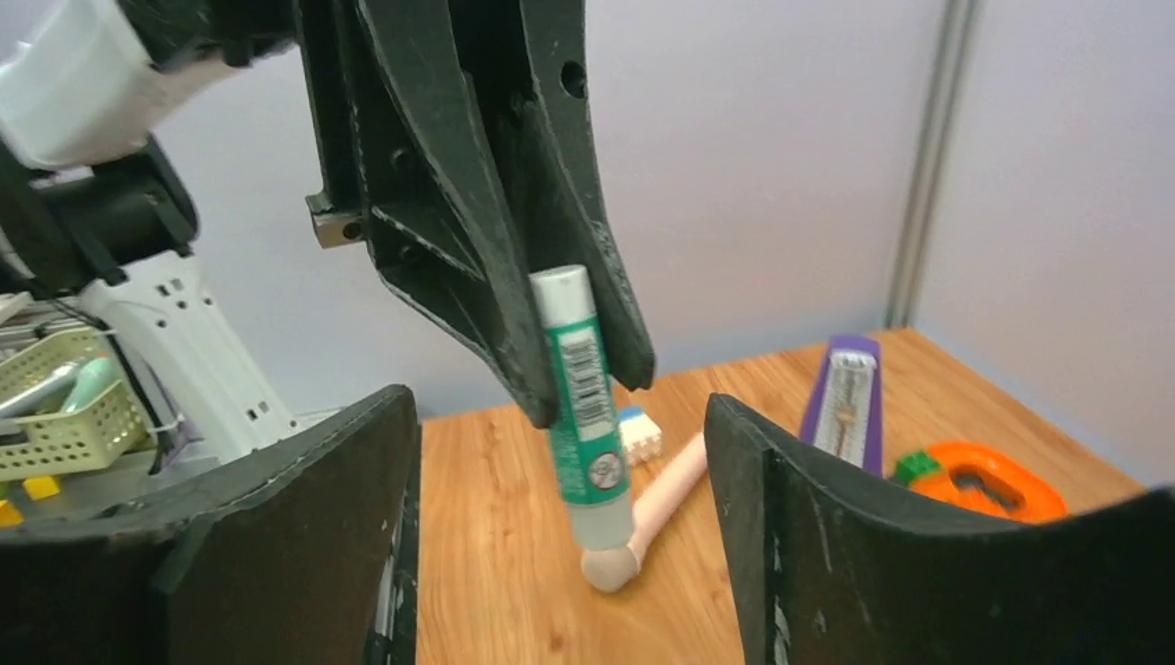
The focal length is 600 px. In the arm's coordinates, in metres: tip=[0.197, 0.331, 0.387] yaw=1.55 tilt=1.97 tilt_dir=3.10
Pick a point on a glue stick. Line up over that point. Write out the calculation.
Glue stick: at (585, 430)
Where the gripper would land: (557, 401)
Gap right in the picture ≈ 0.006 m
Gap up in the picture ≈ -0.004 m
Picture right, in the arm's axes = (cos(yaw), sin(yaw)) = (cos(1.55), sin(1.55)) = (0.021, 1.000)
Picture up, in the arm's axes = (-sin(yaw), cos(yaw)) = (-1.000, 0.021)
Move = gap right × picture right + gap up × picture up = 0.006 × (0.021, 1.000) + (-0.004) × (-1.000, 0.021) = (0.004, 0.006) m
Target = tip + move = (0.197, 0.331) + (0.004, 0.006) = (0.201, 0.337) m
Distance to move = √(0.004² + 0.006²) = 0.007 m
Lined up before the move (within 0.02 m)? 0.007 < 0.02, so yes
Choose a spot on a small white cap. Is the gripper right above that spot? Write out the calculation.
Small white cap: at (560, 284)
Where the gripper would land: (557, 401)
Gap right in the picture ≈ 0.003 m
Gap up in the picture ≈ 0.007 m
Picture right, in the arm's axes = (cos(yaw), sin(yaw)) = (cos(1.55), sin(1.55)) = (0.021, 1.000)
Picture up, in the arm's axes = (-sin(yaw), cos(yaw)) = (-1.000, 0.021)
Move = gap right × picture right + gap up × picture up = 0.003 × (0.021, 1.000) + 0.007 × (-1.000, 0.021) = (-0.007, 0.003) m
Target = tip + move = (0.197, 0.331) + (-0.007, 0.003) = (0.190, 0.334) m
Distance to move = √((-0.007)² + 0.003²) = 0.008 m
Lined up (within 0.02 m)? 0.008 < 0.02, so yes
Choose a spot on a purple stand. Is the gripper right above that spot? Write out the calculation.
Purple stand: at (845, 342)
Where the gripper would land: (557, 401)
Gap right in the picture ≈ 0.206 m
Gap up in the picture ≈ 0.302 m
Picture right, in the arm's axes = (cos(yaw), sin(yaw)) = (cos(1.55), sin(1.55)) = (0.021, 1.000)
Picture up, in the arm's axes = (-sin(yaw), cos(yaw)) = (-1.000, 0.021)
Move = gap right × picture right + gap up × picture up = 0.206 × (0.021, 1.000) + 0.302 × (-1.000, 0.021) = (-0.298, 0.212) m
Target = tip + move = (0.197, 0.331) + (-0.298, 0.212) = (-0.101, 0.543) m
Distance to move = √((-0.298)² + 0.212²) = 0.366 m
Lined up (within 0.02 m)? 0.366 ≥ 0.02, so no
